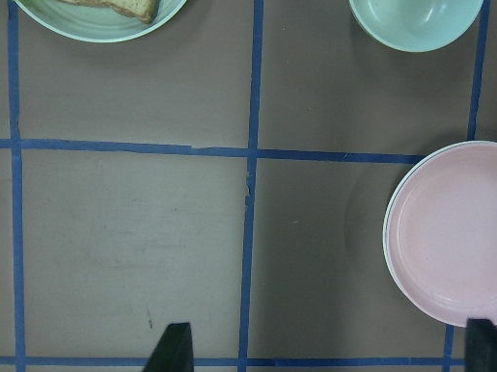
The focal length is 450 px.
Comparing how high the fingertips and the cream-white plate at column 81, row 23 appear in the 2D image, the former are lower.
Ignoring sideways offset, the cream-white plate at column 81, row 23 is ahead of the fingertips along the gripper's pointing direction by 303 mm.
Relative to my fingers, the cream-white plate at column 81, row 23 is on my left.
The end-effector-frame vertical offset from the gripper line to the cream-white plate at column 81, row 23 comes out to 173 mm up.
